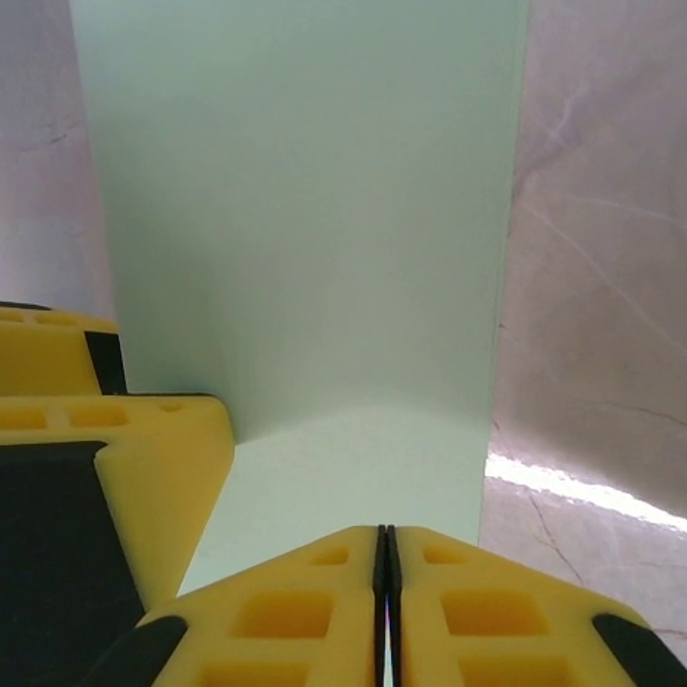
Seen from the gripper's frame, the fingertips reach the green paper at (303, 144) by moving 0.016 metres left, 0.057 metres up and 0.050 metres forward.
